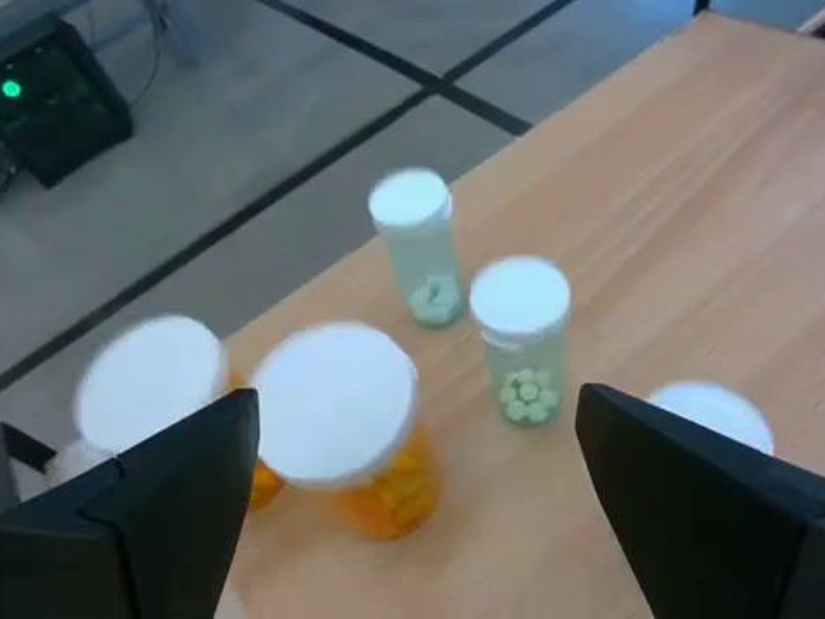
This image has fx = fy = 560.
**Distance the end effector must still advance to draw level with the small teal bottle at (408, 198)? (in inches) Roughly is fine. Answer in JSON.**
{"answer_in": 4}

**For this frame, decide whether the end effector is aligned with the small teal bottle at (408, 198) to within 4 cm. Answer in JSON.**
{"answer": true}

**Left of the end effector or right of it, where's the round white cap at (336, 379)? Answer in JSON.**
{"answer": "left"}

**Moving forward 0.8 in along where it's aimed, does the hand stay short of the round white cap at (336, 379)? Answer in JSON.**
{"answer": true}

